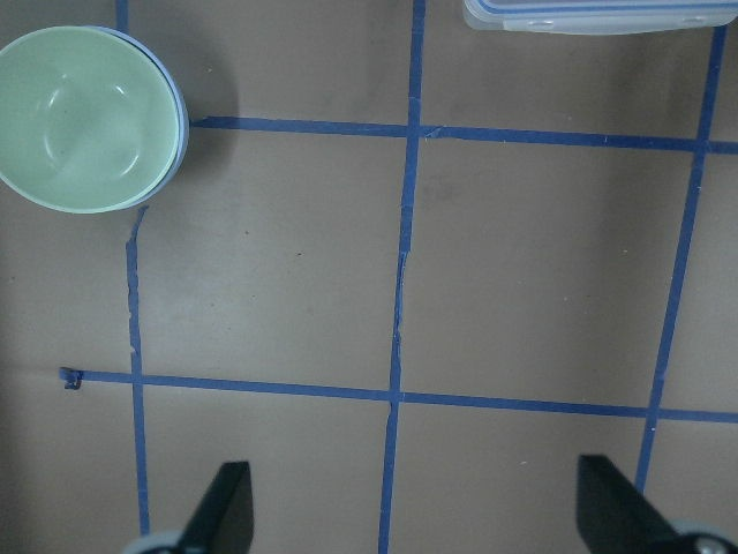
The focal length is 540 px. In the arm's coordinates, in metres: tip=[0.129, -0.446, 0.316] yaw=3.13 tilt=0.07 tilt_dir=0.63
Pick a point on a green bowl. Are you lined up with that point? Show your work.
Green bowl: at (90, 124)
Where the gripper would land: (405, 286)
Gap right in the picture ≈ -0.262 m
Gap up in the picture ≈ 0.147 m
Picture right, in the arm's axes = (cos(yaw), sin(yaw)) = (cos(3.13), sin(3.13)) = (-1.000, 0.012)
Picture up, in the arm's axes = (-sin(yaw), cos(yaw)) = (-0.012, -1.000)
Move = gap right × picture right + gap up × picture up = -0.262 × (-1.000, 0.012) + 0.147 × (-0.012, -1.000) = (0.260, -0.150) m
Goal = tip + move = (0.129, -0.446) + (0.260, -0.150) = (0.389, -0.596) m
Distance to move = √(0.260² + (-0.150)²) = 0.300 m
Lined up (within 0.02 m)? 0.300 ≥ 0.02, so no
